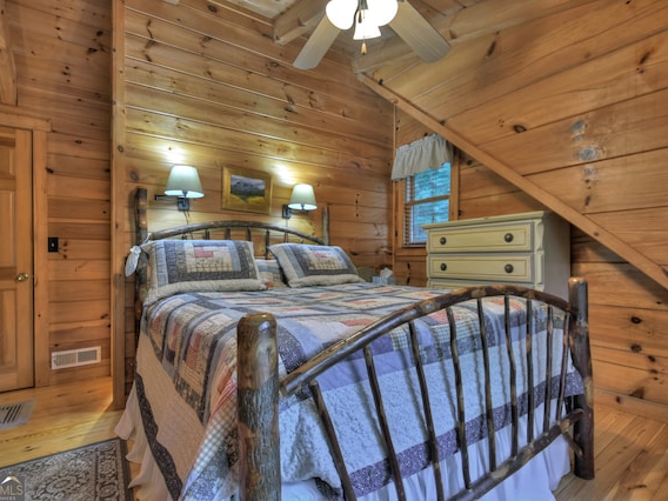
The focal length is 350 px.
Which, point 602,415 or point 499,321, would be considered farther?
point 602,415

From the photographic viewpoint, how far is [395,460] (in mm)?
875

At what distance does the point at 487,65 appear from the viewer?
235 centimetres

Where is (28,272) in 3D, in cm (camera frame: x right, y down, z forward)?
(-214, 15, 242)

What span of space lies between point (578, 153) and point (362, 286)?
4.79 feet

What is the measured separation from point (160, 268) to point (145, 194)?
2.10ft

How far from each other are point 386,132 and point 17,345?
12.0 ft

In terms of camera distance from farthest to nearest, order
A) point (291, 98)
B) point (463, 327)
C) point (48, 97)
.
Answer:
point (291, 98), point (48, 97), point (463, 327)

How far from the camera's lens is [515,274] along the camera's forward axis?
2275 millimetres

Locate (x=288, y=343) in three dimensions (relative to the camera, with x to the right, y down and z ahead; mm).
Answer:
(-108, 222, 833)

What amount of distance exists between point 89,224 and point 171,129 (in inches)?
36.8

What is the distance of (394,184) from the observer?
3806mm

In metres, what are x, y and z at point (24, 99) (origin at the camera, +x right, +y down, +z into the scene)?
(-2.16, -1.05, 2.40)

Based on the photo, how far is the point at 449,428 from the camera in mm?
1029

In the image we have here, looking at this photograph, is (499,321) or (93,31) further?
(93,31)

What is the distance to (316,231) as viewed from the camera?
3.26 m

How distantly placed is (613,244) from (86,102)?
3570 mm

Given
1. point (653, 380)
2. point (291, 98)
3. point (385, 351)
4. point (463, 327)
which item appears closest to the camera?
point (385, 351)

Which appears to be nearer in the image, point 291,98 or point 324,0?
point 324,0

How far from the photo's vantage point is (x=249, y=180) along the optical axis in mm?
2869

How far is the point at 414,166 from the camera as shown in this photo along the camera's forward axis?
134 inches

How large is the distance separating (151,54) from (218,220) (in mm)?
1243

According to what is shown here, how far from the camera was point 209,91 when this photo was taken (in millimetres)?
2718
